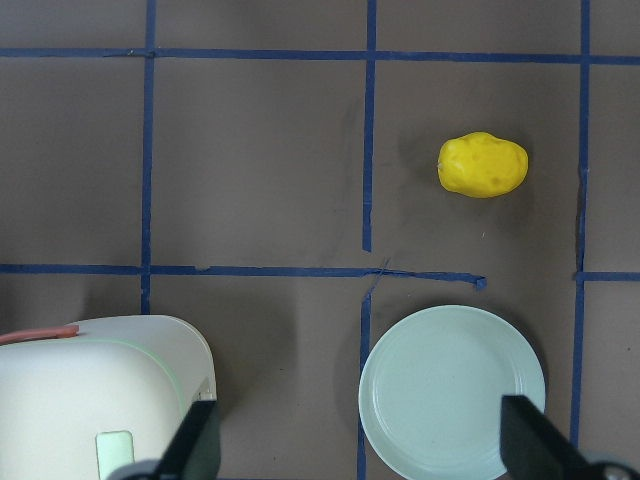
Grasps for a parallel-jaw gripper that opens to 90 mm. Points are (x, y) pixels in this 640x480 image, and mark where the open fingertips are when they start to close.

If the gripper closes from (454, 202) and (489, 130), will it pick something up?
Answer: Yes

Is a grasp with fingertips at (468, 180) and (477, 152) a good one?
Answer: No

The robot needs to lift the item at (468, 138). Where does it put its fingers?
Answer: [[465, 206], [490, 128]]

